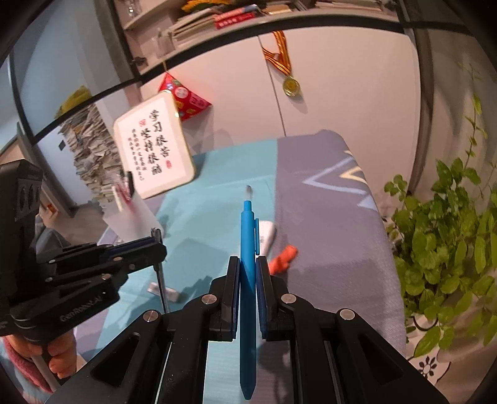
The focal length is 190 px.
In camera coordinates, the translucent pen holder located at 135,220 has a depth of two hundred sixty-two millimetres.
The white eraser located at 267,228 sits two hundred forty-three millimetres from the camera.
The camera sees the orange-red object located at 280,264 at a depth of two hundred eleven millimetres.
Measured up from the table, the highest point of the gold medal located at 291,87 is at one hundred thirty-three millimetres.
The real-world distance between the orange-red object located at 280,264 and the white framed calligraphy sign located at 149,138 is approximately four hundred eleven millimetres.
